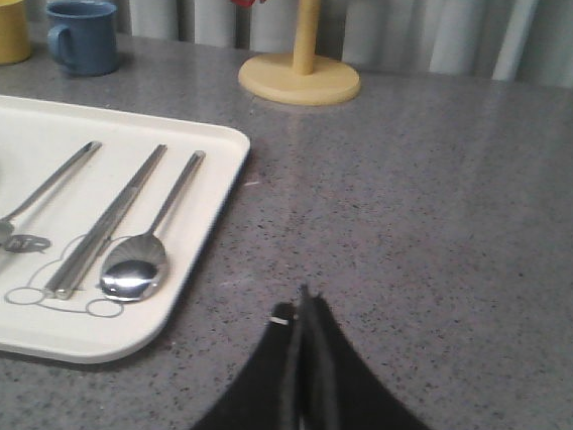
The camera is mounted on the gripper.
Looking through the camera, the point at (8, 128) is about 45.1 cm away.
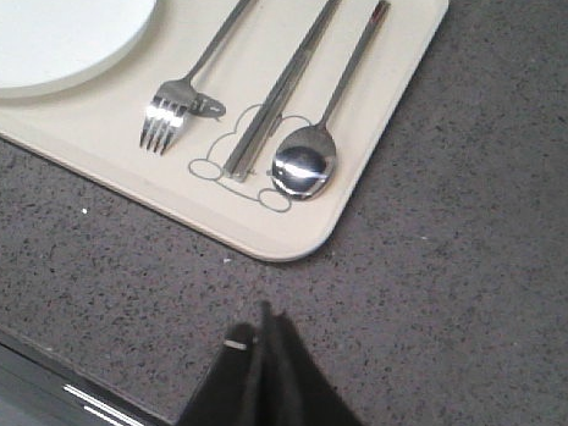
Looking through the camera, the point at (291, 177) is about 35.6 cm away.
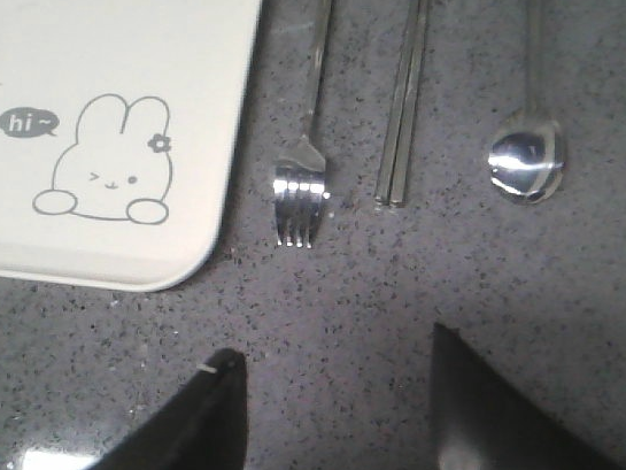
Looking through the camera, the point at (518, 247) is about 26.6 cm away.
